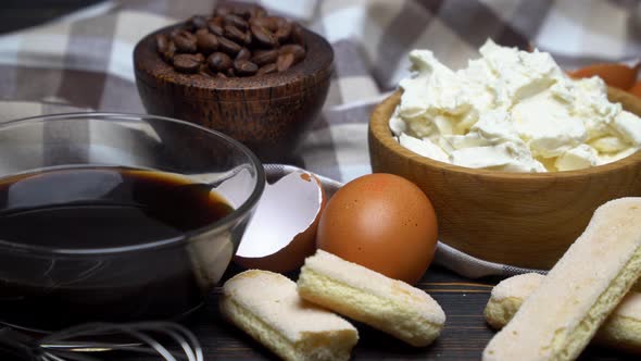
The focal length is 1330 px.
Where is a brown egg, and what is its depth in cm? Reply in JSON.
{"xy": [380, 226], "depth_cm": 50.3}
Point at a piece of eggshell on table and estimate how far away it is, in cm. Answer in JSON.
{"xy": [284, 224], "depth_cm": 54.2}
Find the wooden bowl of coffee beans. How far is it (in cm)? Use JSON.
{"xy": [238, 76], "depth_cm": 58.6}
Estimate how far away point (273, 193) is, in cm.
55.4
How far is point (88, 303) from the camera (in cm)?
46.3
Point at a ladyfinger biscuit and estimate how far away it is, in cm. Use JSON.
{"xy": [371, 298], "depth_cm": 47.1}
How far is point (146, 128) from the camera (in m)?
0.550
